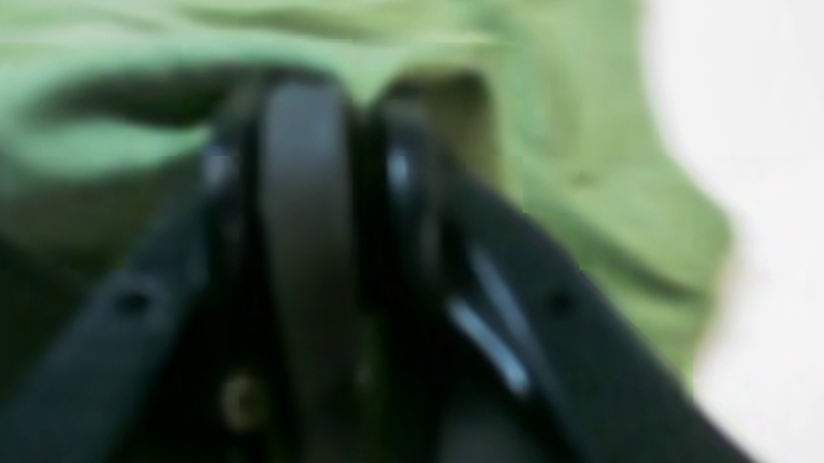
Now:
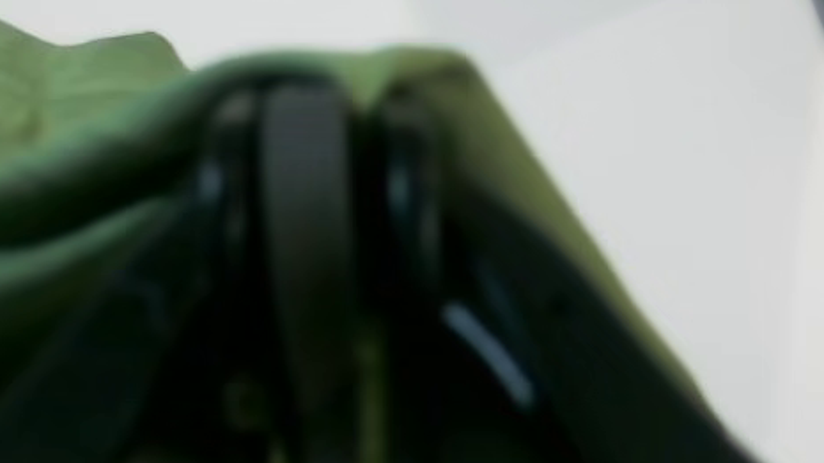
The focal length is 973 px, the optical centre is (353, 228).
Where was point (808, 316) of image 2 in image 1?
out of view
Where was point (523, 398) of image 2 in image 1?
on the gripper
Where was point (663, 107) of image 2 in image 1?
out of view
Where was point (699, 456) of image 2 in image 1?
on the gripper
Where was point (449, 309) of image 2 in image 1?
on the gripper
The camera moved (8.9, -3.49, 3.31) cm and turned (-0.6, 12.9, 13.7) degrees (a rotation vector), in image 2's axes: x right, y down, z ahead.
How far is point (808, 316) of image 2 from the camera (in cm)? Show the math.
Match in image 1: out of view, so can't triangulate
Estimated depth ≈ 29.5 cm
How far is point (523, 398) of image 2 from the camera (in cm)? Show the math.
Match in image 1: it moves with the camera, so can't triangulate
Estimated depth ≈ 7.7 cm
